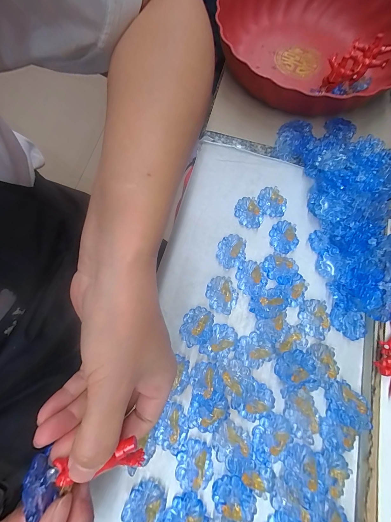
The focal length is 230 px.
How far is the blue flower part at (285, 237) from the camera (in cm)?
25.2
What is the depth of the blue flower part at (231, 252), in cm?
24.7
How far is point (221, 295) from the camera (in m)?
0.227
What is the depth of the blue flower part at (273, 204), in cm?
26.3
